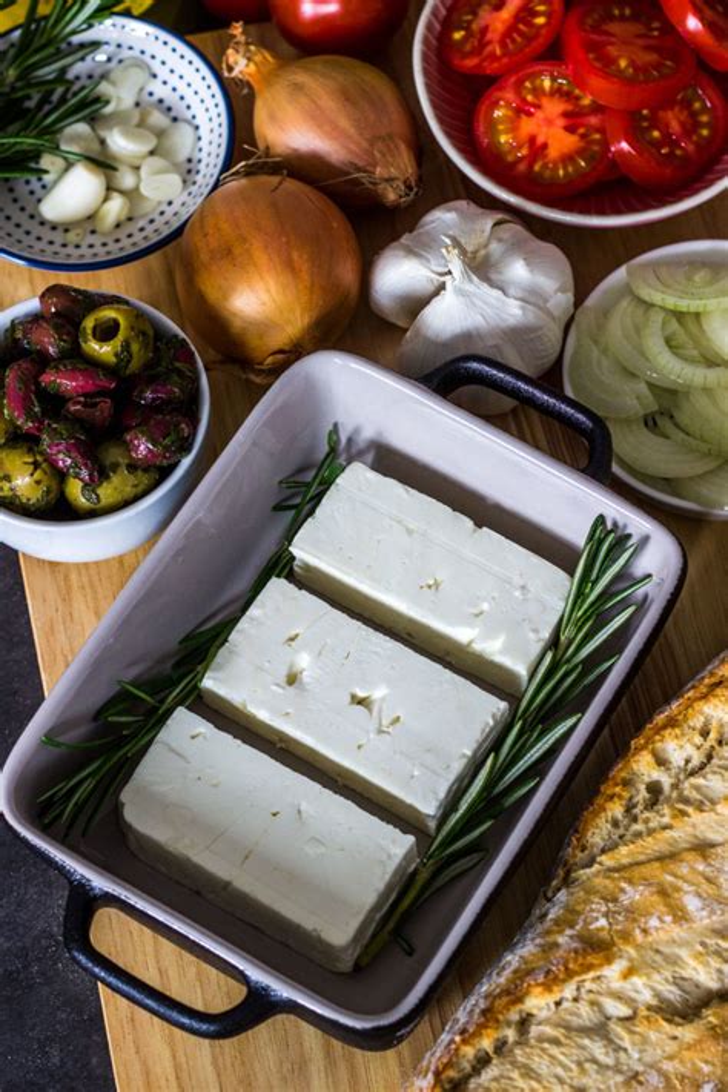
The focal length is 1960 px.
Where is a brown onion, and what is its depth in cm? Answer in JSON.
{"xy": [268, 272], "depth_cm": 68.1}
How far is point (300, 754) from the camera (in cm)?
65.4
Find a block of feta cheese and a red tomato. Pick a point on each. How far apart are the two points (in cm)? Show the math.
Block of feta cheese: at (352, 702), depth ≈ 64.4 cm
Red tomato: at (542, 134), depth ≈ 70.8 cm
Difference across the image ≈ 21.2 cm
Depth difference = 70.8 − 64.4 = 6.4 cm
Distance = √(difference across the image² + depth difference²) = √(21.2² + 6.4²) = 22.1 cm
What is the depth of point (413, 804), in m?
0.628
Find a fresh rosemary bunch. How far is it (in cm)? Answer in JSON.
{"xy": [529, 722], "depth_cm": 64.6}
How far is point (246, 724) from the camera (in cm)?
65.7
